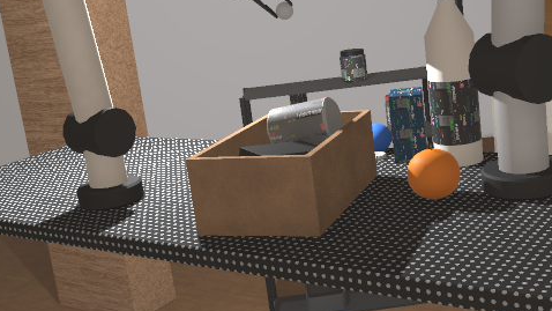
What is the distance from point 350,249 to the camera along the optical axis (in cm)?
108.3

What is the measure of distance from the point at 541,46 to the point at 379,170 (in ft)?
1.368

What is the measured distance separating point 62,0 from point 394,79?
1.445m

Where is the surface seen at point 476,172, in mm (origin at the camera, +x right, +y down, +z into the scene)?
(345, 30, 1343)

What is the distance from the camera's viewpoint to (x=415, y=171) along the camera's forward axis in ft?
3.981

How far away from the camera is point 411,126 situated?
1.449 metres

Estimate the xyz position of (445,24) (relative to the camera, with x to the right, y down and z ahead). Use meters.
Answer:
(0.292, -0.226, 1.343)

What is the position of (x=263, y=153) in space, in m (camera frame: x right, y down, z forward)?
(-0.018, -0.004, 1.205)

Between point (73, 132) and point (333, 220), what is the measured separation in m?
0.518

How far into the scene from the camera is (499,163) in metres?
1.217

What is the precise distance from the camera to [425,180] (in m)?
1.202

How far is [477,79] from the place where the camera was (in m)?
1.203

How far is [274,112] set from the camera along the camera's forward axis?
1.332 meters

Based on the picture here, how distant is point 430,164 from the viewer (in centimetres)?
120.1

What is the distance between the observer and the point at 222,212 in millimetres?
1203
